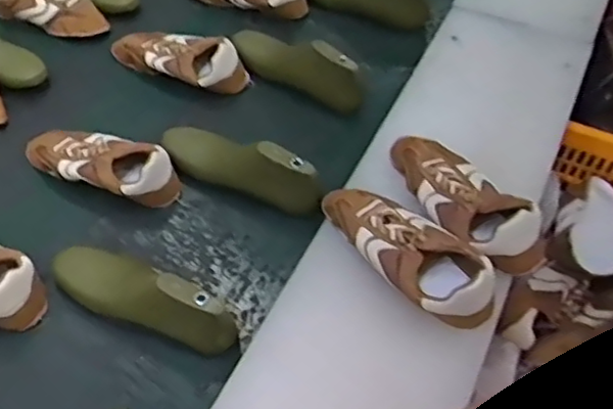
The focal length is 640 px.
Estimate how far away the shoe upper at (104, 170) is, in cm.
94.7
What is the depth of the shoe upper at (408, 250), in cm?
78.4
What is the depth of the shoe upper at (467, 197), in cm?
83.7
